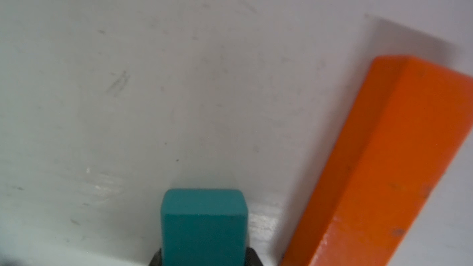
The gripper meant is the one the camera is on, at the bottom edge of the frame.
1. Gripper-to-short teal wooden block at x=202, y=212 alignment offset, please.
I'd say 0.1 cm left and 3.4 cm up.
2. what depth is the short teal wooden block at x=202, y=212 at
It's 7.2 cm away.
